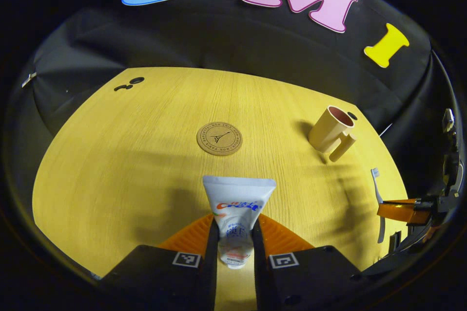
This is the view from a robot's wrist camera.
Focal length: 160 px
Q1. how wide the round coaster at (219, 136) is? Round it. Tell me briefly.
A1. 4in, roughly.

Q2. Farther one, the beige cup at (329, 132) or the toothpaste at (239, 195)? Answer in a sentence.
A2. The beige cup sits farther back.

